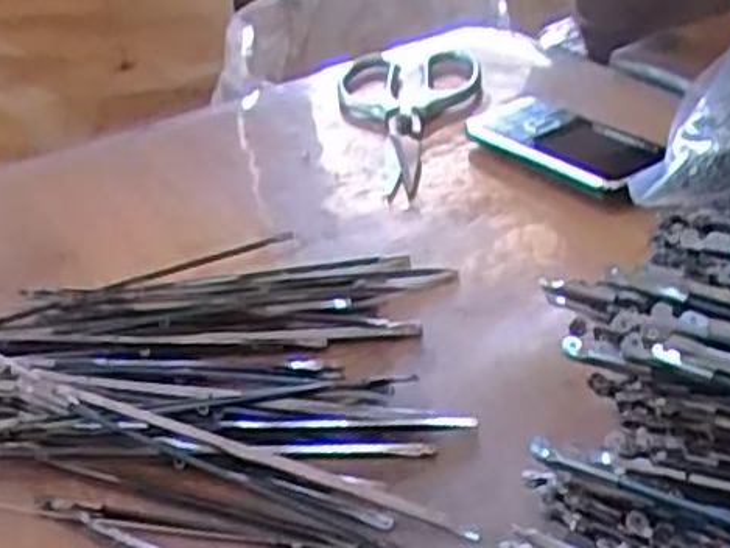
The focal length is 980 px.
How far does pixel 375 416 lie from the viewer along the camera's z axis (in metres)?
0.376

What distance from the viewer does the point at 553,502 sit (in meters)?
0.317

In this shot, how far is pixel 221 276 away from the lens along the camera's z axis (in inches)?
18.99

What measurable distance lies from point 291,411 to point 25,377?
0.382 feet

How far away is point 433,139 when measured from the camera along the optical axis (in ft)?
2.012

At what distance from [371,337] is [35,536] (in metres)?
0.155

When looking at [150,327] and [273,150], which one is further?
[273,150]

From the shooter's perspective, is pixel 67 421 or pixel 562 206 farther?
pixel 562 206

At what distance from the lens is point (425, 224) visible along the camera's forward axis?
0.519 m

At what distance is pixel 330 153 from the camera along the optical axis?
0.579 metres

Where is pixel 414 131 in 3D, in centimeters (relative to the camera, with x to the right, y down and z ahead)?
(3.1, -8.9, 61.1)

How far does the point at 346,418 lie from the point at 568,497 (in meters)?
0.096

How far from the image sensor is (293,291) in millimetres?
458

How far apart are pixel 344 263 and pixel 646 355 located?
209 mm

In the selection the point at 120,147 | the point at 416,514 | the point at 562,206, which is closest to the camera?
the point at 416,514

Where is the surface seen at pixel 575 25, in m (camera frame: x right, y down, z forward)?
(0.237, -0.280, 1.094)

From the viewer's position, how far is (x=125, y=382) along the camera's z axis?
40.9 centimetres

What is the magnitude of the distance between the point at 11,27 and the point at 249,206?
19.35 inches

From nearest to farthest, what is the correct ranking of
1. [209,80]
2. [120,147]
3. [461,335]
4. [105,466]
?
[105,466], [461,335], [120,147], [209,80]

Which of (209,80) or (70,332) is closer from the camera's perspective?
(70,332)

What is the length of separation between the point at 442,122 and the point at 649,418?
0.368 metres

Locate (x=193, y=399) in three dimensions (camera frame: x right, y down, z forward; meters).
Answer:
(-0.068, 0.050, 0.394)

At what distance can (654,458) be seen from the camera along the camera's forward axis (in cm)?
27.9
